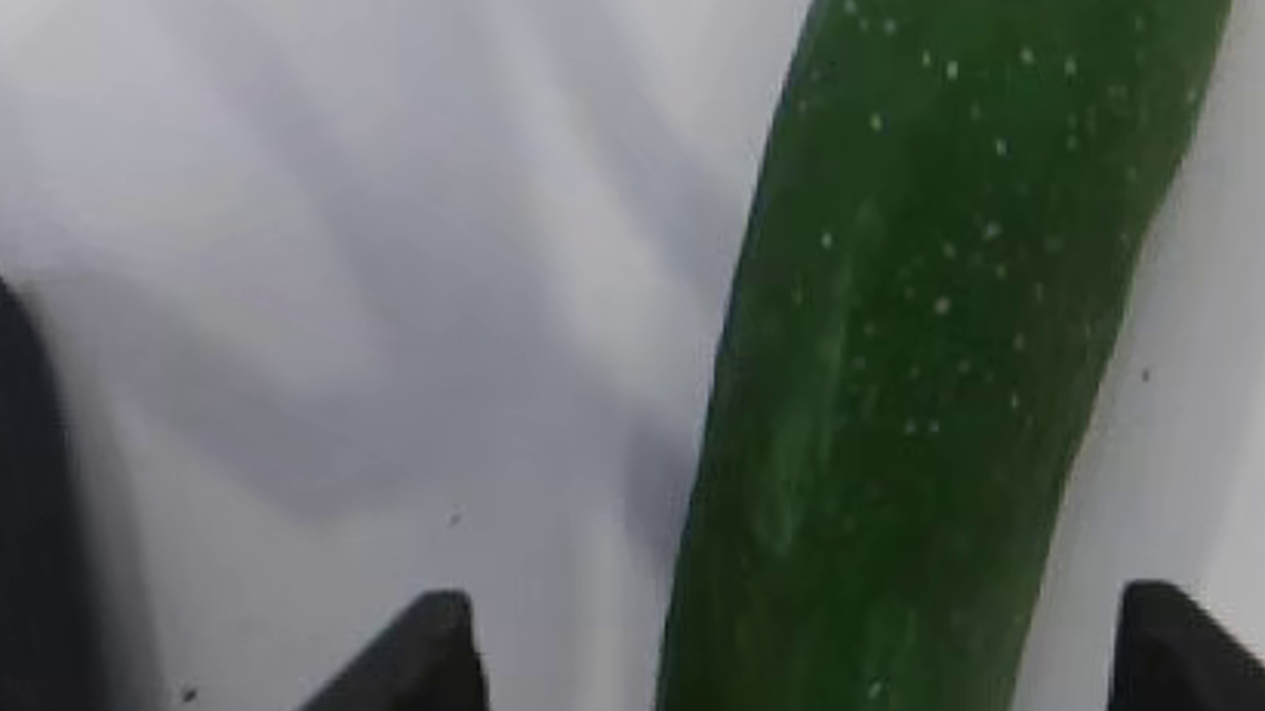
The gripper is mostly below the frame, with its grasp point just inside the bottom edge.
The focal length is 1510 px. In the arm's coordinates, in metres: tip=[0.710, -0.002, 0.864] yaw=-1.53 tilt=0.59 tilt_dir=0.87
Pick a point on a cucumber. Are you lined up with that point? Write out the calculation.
Cucumber: pixel (946, 401)
Going straight down, the gripper lands at: (993, 578)
Error right in the picture: about -0.003 m
Error up in the picture: about 0.020 m
Picture right, in the arm's axes = (cos(yaw), sin(yaw)) = (cos(-1.53), sin(-1.53)) = (0.041, -0.999)
Picture up, in the arm's axes = (-sin(yaw), cos(yaw)) = (0.999, 0.041)
Move = error right * picture right + error up * picture up = -0.003 * (0.041, -0.999) + 0.020 * (0.999, 0.041) = (0.020, 0.004) m
Target = tip + move = (0.710, -0.002) + (0.020, 0.004) = (0.730, 0.002) m
Length of the move = sqrt(0.020^2 + 0.004^2) = 0.02040 m
Lined up (within 0.02 m)? 0.02040 >= 0.02, so no
